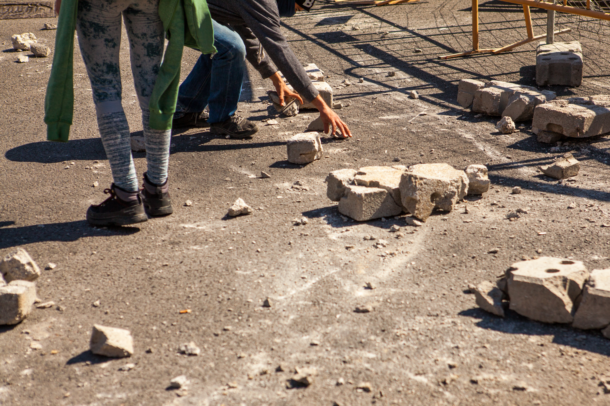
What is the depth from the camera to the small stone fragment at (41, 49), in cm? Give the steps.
Opposite edges: (30, 49), (50, 49)
Actual size across the view ≈ 26.4 cm
Apparent size = 50 - 30 = 20 px
Focal length ≈ 510 px
Depth = focal length × actual size / apparent size = 510 × 26.4 / 20 = 673.2 cm
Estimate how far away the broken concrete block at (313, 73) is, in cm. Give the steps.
Opposite edges: (308, 63), (321, 81)
Actual size across the view ≈ 23.3 cm
Apparent size = √((321 - 308)² + (81 - 63)²) = 22 px
Depth = focal length × actual size / apparent size = 510 × 23.3 / 22 = 540.1 cm
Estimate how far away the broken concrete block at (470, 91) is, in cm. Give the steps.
Opposite edges: (466, 79), (466, 108)
Actual size across the view ≈ 27.7 cm
Apparent size = 108 - 79 = 29 px
Depth = focal length × actual size / apparent size = 510 × 27.7 / 29 = 487.1 cm
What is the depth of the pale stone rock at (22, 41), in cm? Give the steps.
Opposite edges: (11, 40), (37, 40)
Actual size across the view ≈ 35.5 cm
Apparent size = 37 - 11 = 26 px
Depth = focal length × actual size / apparent size = 510 × 35.5 / 26 = 696.3 cm
